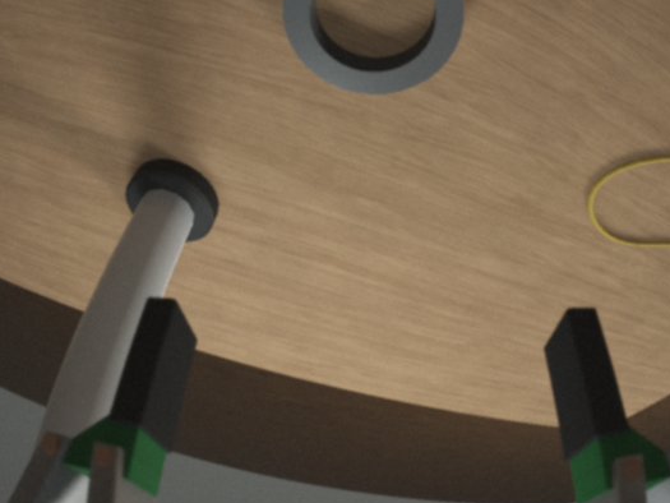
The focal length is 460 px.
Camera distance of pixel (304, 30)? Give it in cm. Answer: 25.7
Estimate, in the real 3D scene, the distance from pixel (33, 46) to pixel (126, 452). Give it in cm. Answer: 36.7
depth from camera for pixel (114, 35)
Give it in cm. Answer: 29.2
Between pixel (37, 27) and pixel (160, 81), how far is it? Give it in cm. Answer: 12.3
